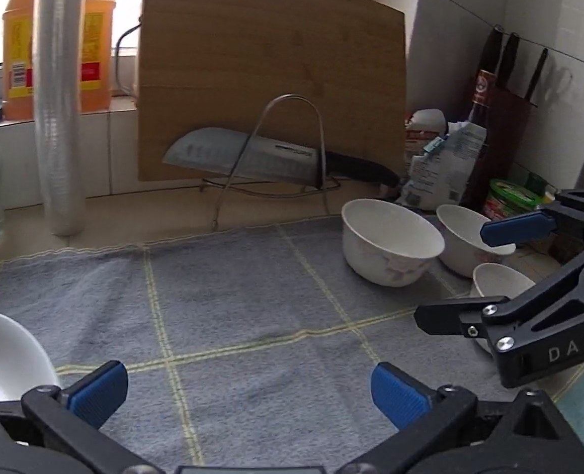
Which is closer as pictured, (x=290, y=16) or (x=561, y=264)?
(x=290, y=16)

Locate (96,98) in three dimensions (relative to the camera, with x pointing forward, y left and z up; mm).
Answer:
(368, 217, 166)

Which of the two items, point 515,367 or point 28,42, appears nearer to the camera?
point 515,367

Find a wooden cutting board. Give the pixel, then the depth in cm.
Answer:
(270, 79), 38.7 cm

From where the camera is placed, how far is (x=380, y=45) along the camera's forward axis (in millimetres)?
449

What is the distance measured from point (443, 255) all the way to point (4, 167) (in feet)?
1.717

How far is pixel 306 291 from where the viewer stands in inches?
13.26

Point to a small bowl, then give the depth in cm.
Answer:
(501, 283), 35.1 cm

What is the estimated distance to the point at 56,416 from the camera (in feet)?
0.221

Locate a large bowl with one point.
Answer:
(391, 245)

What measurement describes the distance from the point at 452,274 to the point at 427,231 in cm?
7.3

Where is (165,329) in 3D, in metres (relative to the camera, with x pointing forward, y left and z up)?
(0.264, 0.095, -0.069)

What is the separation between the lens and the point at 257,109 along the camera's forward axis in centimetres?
38.8

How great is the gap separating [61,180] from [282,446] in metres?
0.310

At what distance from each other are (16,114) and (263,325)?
1.180ft

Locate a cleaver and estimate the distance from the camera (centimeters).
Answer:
(250,157), 39.0 centimeters

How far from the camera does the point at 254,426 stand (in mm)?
211

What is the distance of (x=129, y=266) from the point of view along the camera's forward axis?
0.314 metres

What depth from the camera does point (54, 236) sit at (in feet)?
1.105

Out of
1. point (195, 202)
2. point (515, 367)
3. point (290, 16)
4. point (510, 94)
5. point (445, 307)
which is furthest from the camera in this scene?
point (510, 94)

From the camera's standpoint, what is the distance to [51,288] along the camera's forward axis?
26.7cm
